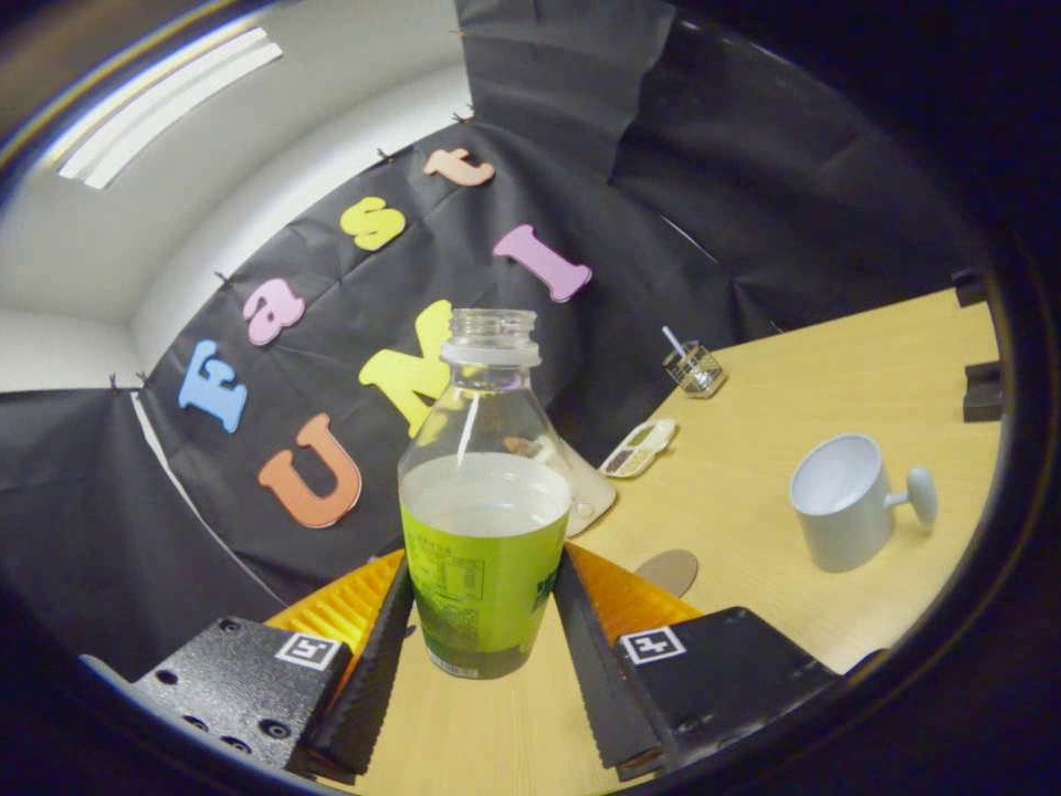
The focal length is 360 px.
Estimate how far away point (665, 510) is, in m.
0.411
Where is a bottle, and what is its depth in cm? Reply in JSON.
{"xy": [482, 471], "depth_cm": 10.7}
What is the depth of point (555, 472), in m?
0.113
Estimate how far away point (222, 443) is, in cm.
87.6
